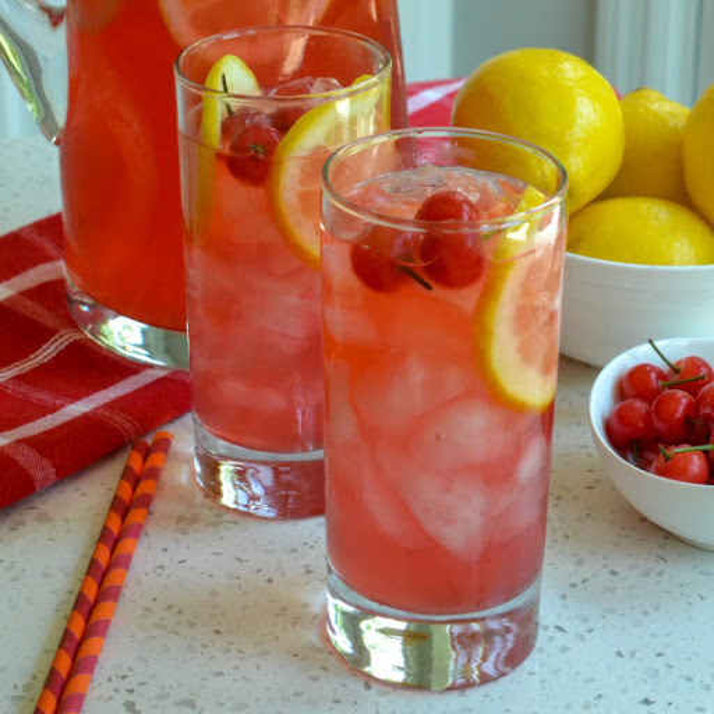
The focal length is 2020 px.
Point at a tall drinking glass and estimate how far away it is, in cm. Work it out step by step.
Pixel: (439, 400)
Edges: (431, 685), (448, 128)
Apparent size = √((448 − 431)² + (685 − 128)²) = 557 px
Real size ≈ 16.3 cm
Distance from the camera = focal length × real size ÷ apparent size = 2020 × 16.3 ÷ 557 = 59.1 cm
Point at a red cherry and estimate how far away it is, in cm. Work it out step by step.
Pixel: (451, 244)
Edges: (444, 191), (458, 286)
Apparent size = √((458 − 444)² + (286 − 191)²) = 96 px
Real size ≈ 2.7 cm
Distance from the camera = focal length × real size ÷ apparent size = 2020 × 2.7 ÷ 96 = 56.8 cm
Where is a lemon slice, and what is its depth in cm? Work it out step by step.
Pixel: (520, 314)
Edges: (515, 409), (534, 188)
Apparent size = √((534 − 515)² + (409 − 188)²) = 222 px
Real size ≈ 6.3 cm
Distance from the camera = focal length × real size ÷ apparent size = 2020 × 6.3 ÷ 222 = 57.3 cm
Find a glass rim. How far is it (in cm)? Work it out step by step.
Pixel: (444, 225)
Edges: (321, 180), (566, 183)
Apparent size = √((566 − 321)² + (183 − 180)²) = 245 px
Real size ≈ 6.9 cm
Distance from the camera = focal length × real size ÷ apparent size = 2020 × 6.9 ÷ 245 = 56.9 cm
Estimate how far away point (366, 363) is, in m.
0.585
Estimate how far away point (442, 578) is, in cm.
60.0
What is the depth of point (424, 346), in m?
0.572
